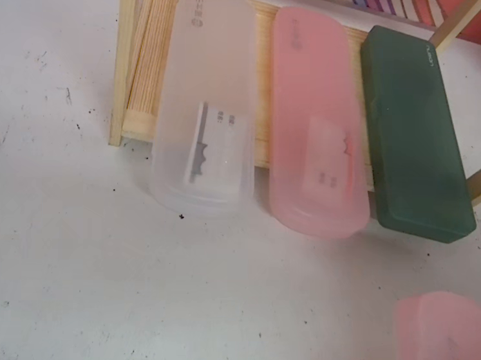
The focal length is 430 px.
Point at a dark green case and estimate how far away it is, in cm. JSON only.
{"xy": [423, 200], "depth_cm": 33.1}
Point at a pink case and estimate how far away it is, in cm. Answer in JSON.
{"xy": [320, 200], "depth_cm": 31.7}
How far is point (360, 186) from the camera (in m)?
0.330
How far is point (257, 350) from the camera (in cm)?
28.9
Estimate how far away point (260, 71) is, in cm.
38.5
